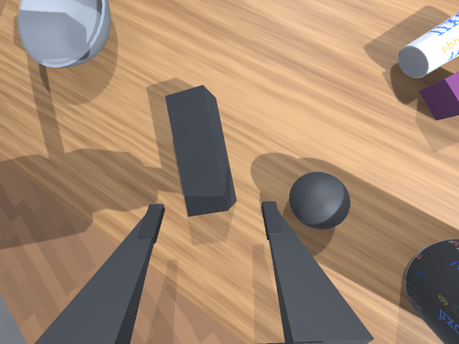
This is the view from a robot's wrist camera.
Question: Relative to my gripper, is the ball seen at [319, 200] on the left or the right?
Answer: Right, that's it.

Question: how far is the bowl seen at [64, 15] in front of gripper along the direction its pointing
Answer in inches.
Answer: Roughly 7.4 in.

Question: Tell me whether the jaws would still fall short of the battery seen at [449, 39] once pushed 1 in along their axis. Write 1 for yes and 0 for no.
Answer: 1

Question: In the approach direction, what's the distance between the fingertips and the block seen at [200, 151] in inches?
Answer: The block seen at [200, 151] is 1.5 in ahead.

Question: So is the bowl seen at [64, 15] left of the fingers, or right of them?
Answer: I'm going with left.

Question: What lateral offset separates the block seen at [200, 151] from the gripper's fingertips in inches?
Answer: From here, 0.4 in left.

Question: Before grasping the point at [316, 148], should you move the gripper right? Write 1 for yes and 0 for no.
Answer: 1

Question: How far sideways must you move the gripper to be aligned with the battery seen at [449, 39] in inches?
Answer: Looks like 6.2 in right.

